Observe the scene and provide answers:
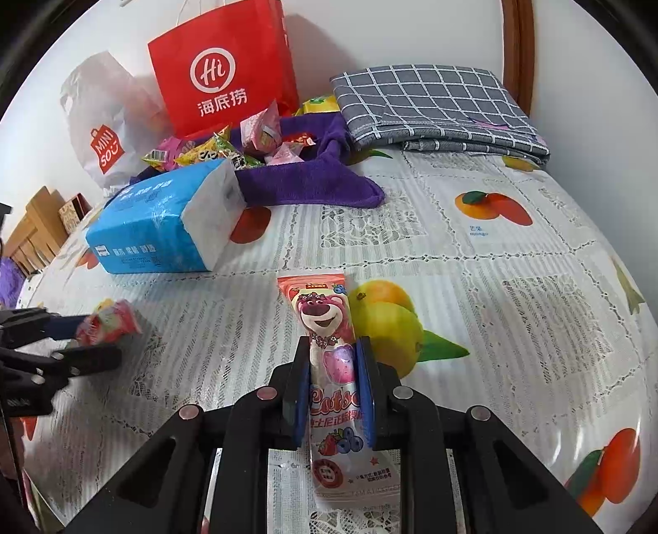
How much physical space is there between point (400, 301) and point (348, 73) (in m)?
0.43

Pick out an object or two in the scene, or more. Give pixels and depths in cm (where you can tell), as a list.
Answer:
- folded grey checked cloth (434, 109): 31.9 cm
- white MINISO bag (107, 134)
- purple towel (305, 184): 21.5 cm
- red paper bag (224, 67)
- tablecloth (496, 287): 14.0 cm

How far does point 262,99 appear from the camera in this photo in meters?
0.34

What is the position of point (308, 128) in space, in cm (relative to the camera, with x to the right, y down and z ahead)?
(-3.2, -21.1, 34.9)

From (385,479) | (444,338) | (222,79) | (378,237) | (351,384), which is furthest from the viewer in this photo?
(222,79)

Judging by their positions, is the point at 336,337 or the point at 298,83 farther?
the point at 298,83

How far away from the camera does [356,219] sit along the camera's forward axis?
0.20 meters

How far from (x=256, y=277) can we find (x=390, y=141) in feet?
0.76

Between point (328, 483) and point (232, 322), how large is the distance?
0.11 m

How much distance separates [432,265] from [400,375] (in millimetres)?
79

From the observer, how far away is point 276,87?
0.33m

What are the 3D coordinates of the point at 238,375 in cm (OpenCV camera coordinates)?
(-4.8, 5.7, 12.2)

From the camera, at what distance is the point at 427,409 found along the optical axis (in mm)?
66

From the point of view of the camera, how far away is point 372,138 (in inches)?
10.92

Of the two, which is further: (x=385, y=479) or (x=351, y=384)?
(x=351, y=384)

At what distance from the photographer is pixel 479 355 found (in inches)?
4.42

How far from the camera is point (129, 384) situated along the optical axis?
0.385 feet

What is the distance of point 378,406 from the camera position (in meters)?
0.07
